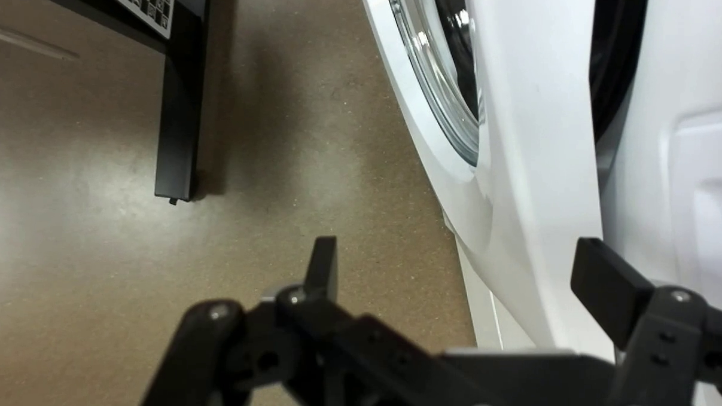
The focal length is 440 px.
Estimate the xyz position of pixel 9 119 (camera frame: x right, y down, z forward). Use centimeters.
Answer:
(-70.9, -16.8, 90.5)

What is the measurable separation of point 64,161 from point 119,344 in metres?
0.395

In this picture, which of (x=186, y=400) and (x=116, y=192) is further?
(x=116, y=192)

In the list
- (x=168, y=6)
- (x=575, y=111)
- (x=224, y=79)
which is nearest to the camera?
(x=575, y=111)

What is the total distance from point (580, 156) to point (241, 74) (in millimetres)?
817

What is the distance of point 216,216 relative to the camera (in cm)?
90.9

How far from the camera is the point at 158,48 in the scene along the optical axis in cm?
78.6

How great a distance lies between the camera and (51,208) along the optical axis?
918 mm

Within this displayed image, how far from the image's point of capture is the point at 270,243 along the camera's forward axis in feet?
2.988

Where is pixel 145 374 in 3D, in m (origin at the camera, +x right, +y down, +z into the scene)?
(-0.458, 0.364, 0.944)

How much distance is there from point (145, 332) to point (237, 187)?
366 mm

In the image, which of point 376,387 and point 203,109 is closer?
point 376,387

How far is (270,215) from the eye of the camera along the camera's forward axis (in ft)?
2.972

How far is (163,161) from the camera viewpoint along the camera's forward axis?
2.770 feet

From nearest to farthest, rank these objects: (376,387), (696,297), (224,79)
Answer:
(376,387)
(696,297)
(224,79)

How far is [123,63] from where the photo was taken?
888 millimetres

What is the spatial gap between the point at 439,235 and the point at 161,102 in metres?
0.623

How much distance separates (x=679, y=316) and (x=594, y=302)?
0.038 metres

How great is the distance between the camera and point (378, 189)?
35.21 inches

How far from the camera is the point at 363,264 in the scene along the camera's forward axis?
90.9 centimetres

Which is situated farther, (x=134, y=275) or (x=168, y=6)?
(x=134, y=275)

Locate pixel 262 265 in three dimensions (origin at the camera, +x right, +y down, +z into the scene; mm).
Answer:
(-204, 129, 916)

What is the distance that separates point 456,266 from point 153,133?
0.674 m
